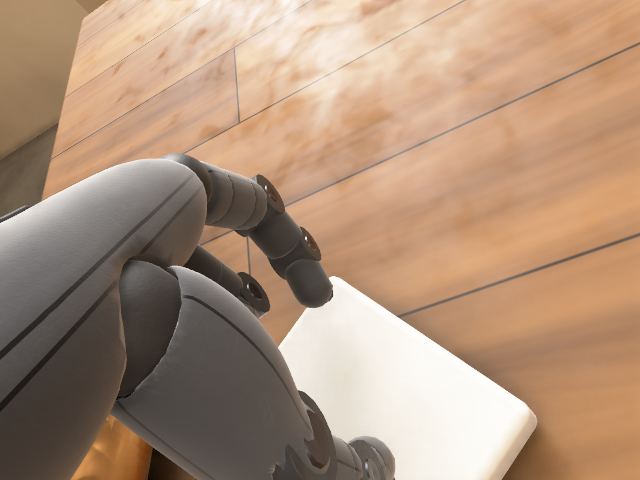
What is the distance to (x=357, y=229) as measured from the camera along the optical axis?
256mm

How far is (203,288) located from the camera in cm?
9.0

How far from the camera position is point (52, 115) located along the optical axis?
2369 mm

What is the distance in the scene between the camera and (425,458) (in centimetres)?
16.7

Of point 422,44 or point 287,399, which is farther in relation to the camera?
point 422,44

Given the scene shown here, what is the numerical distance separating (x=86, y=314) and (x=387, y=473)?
0.109m

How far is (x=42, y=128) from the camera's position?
242.5 centimetres

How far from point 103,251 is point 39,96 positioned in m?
2.626

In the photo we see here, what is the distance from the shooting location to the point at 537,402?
0.181 m

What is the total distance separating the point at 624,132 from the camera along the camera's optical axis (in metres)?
0.210

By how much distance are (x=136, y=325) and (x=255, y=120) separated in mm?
278

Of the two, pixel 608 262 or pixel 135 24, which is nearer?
pixel 608 262

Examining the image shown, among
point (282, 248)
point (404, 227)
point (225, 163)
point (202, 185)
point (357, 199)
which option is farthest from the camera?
point (225, 163)

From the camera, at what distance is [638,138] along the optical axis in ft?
0.676

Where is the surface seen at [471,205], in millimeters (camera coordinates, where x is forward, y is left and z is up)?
(230, -72, 16)

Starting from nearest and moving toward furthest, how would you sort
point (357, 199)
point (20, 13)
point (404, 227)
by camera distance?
1. point (404, 227)
2. point (357, 199)
3. point (20, 13)

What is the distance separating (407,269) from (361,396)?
2.70 inches

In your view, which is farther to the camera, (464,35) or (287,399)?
(464,35)

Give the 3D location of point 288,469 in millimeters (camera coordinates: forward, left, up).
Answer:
(97, 6, -46)

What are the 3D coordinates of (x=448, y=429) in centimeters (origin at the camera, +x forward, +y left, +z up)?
(16.8, -4.5, -6.6)

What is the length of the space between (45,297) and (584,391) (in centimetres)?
17.8

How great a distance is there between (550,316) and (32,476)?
0.183 meters

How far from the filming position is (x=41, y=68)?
2.156 m
